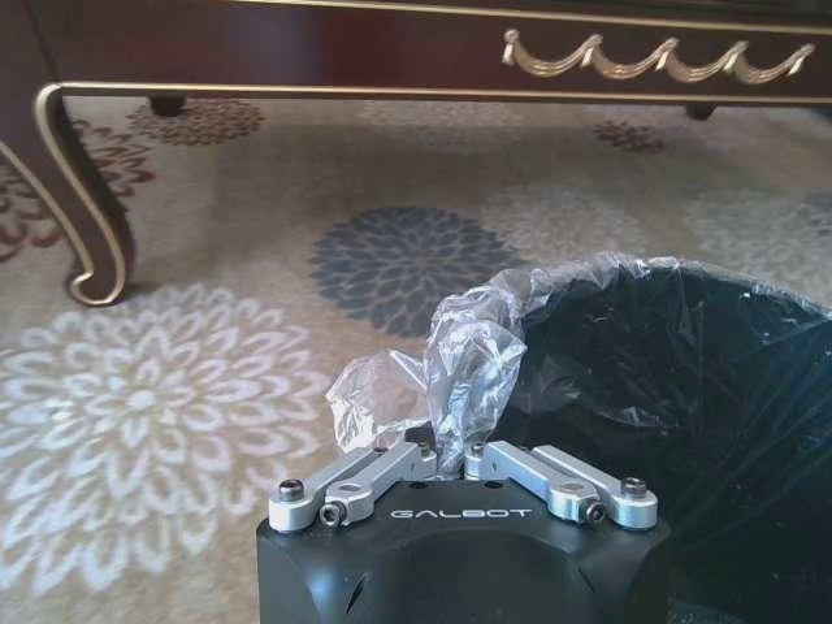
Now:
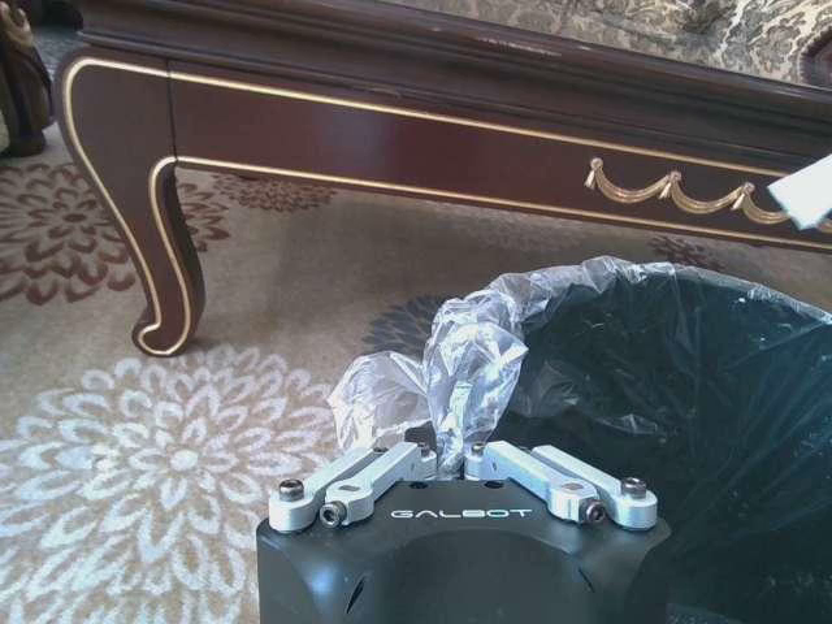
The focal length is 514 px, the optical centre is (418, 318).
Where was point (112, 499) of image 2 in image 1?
[74, 446]
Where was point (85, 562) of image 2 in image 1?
[55, 506]
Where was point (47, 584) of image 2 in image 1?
[21, 531]
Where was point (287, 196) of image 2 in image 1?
[213, 128]
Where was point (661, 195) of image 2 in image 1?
[582, 63]
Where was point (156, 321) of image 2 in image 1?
[87, 270]
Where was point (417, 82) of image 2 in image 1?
out of view
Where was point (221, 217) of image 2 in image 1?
[144, 159]
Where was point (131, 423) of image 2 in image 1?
[81, 373]
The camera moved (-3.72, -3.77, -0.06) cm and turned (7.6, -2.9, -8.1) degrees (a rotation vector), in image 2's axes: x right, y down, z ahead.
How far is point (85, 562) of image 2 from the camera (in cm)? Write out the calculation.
Match in image 1: (55, 506)
Lens distortion: small
With the camera's turn undone = (55, 506) rotated by (-7.6, 2.9, 8.1) degrees = (48, 525)
Parallax in x = 48 - 85 = -37 px
Pixels from centre = 48 - 418 = -370 px
Depth = (focal length * move right - pixels from centre * move ahead) / parallax = (514 * (-3.72) - (-370) * (-0.06)) / (-37) = (-1912.08 - 22.2) / (-37) = -1934.28 / (-37) = 52.3 cm
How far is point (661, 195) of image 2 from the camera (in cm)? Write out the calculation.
Match in image 1: (582, 63)
Lens distortion: small
With the camera's turn undone = (582, 63) rotated by (-7.6, 2.9, 8.1) degrees = (631, 165)
Parallax in x = 631 - 661 = -30 px
Pixels from centre = 631 - 418 = 213 px
Depth = (focal length * move right - pixels from centre * move ahead) / parallax = (514 * (-3.72) - 213 * (-0.06)) / (-30) = (-1912.08 - (-12.78)) / (-30) = -1899.3 / (-30) = 63.3 cm
